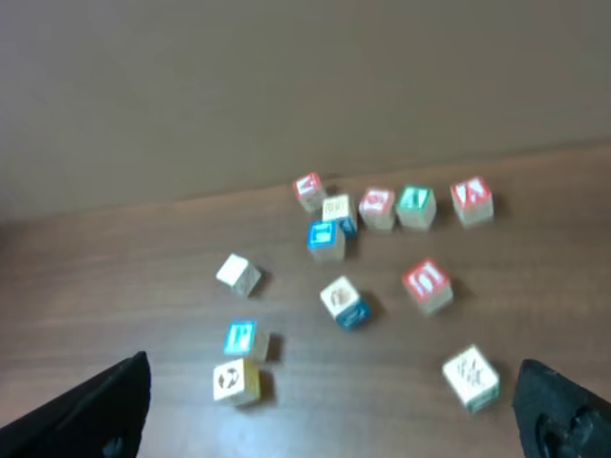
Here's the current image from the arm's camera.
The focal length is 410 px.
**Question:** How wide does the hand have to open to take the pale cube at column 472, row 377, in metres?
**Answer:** 0.033 m

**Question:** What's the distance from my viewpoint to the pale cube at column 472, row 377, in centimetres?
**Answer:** 29.7 cm

